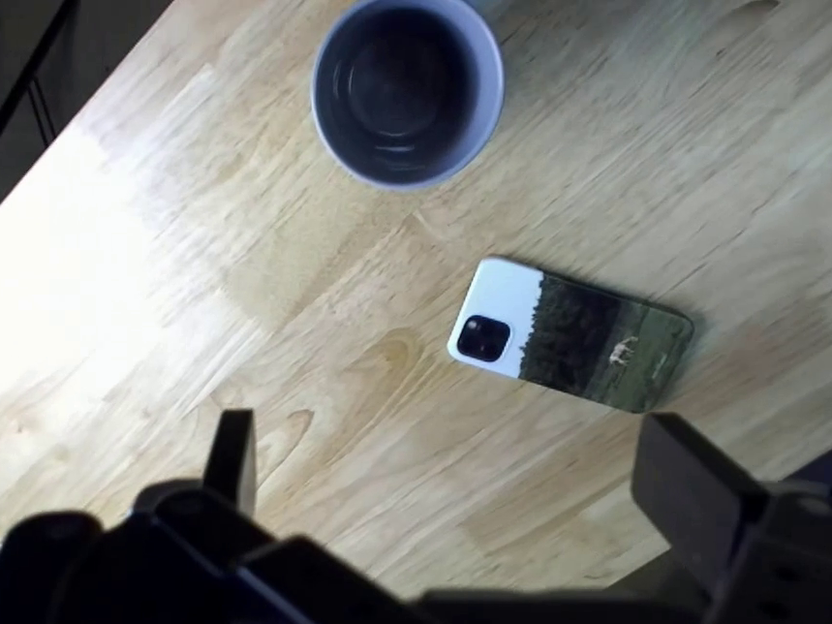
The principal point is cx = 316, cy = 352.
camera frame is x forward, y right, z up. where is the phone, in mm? (471, 156, 13)
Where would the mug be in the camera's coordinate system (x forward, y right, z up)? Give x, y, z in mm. (417, 55, 174)
